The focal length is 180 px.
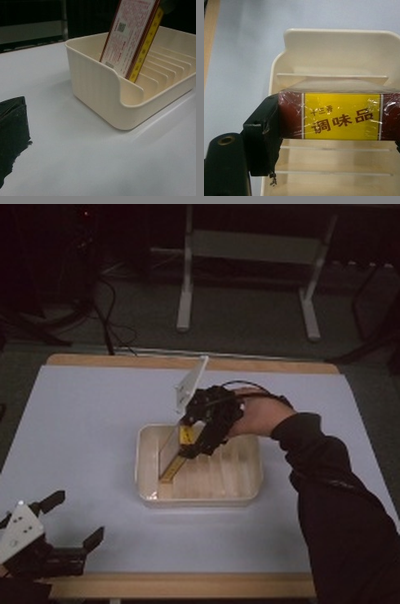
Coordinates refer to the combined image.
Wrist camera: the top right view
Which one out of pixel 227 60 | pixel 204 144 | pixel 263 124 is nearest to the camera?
pixel 263 124

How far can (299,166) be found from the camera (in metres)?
0.235

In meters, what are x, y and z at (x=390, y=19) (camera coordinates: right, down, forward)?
(0.140, -0.124, 0.266)

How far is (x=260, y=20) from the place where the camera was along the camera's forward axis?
28.4 cm

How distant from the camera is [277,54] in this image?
272mm

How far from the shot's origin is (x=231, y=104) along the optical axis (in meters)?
0.263

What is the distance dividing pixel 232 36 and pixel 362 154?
257 mm

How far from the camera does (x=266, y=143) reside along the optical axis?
0.066m

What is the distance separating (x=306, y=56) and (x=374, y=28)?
0.435 ft

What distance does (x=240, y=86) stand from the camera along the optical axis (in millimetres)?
267

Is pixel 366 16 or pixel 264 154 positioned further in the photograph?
pixel 366 16

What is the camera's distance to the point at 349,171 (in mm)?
223

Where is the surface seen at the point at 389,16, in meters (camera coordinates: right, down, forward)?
(0.139, -0.130, 0.267)

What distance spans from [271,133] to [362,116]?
0.037 metres

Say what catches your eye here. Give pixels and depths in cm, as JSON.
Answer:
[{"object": "red-and-yellow seasoning box", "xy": [342, 117], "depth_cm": 7.1}]

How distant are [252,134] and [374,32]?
0.153 metres

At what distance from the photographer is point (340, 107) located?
0.231 ft
